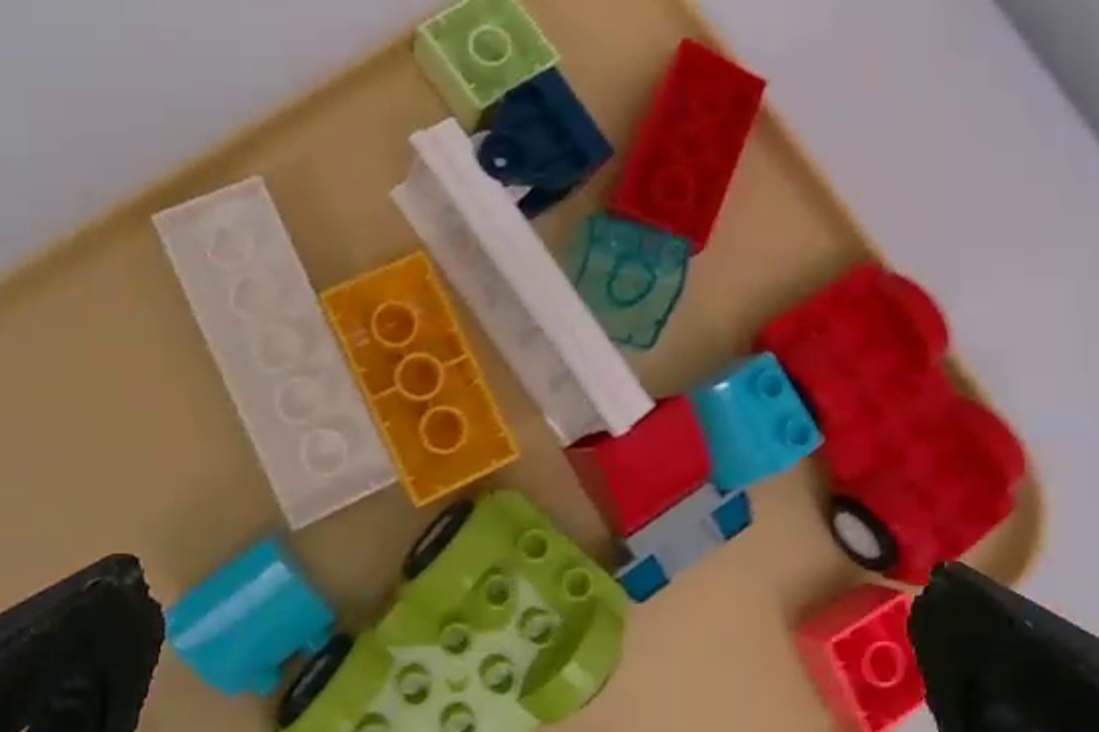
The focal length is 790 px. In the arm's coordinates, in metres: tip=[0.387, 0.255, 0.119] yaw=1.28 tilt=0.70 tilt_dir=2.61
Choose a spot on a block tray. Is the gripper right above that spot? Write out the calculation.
Block tray: at (51, 351)
Where the gripper would land: (443, 547)
Offset right in the image ≈ -0.111 m
Offset up in the image ≈ 0.054 m
Image right, in the arm's axes = (cos(yaw), sin(yaw)) = (cos(1.28), sin(1.28)) = (0.287, 0.958)
Image up, in the arm's axes = (-sin(yaw), cos(yaw)) = (-0.958, 0.287)
Move = offset right × image right + offset up × image up = -0.111 × (0.287, 0.958) + 0.054 × (-0.958, 0.287) = (-0.084, -0.091) m
Goal = tip + move = (0.387, 0.255) + (-0.084, -0.091) = (0.303, 0.164) m
Length of the move = √((-0.084)² + (-0.091)²) = 0.124 m
Lined up (within 0.02 m)? 0.124 ≥ 0.02, so no
